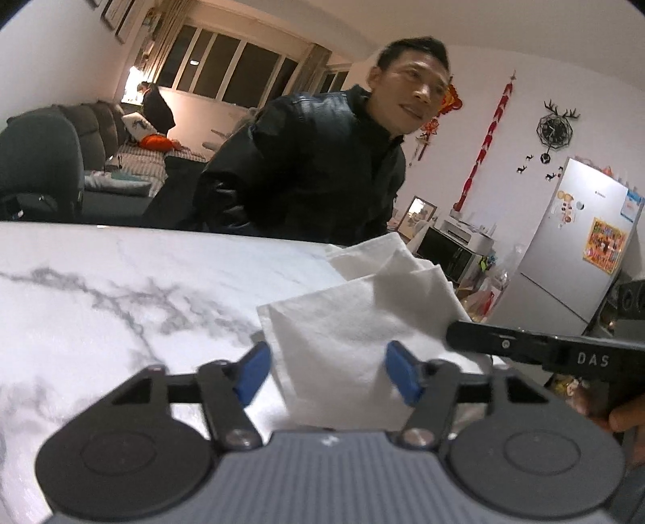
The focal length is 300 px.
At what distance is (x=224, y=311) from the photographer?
27.2 cm

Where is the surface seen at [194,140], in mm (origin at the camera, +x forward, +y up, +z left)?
(3753, 2019, 1998)

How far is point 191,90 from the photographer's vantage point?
355.9cm

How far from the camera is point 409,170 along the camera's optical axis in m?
2.80

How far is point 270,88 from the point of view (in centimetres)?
415.3

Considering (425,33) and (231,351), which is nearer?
(231,351)

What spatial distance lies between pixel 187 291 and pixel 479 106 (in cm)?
290.2

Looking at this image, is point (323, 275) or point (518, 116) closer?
point (323, 275)

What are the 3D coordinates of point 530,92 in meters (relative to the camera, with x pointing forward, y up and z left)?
(1.769, 1.584, -1.709)

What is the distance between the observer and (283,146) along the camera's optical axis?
524 millimetres

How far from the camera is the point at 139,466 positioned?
4.3 centimetres

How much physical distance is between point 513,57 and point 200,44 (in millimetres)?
4159

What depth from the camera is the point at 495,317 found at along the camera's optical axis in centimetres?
162.3

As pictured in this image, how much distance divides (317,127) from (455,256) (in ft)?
5.97

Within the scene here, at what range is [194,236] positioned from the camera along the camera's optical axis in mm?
384

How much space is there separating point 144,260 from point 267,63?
504.7 cm

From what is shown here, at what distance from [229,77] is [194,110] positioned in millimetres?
769

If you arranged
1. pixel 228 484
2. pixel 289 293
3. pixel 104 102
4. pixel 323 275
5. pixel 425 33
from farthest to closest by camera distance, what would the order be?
1. pixel 425 33
2. pixel 104 102
3. pixel 323 275
4. pixel 289 293
5. pixel 228 484

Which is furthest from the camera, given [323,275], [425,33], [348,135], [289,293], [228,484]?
[425,33]

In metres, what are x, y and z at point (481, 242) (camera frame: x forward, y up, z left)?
(1.954, 0.254, -1.079)

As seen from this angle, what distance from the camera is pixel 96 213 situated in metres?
0.72

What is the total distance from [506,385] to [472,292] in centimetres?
225.1

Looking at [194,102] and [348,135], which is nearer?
[348,135]
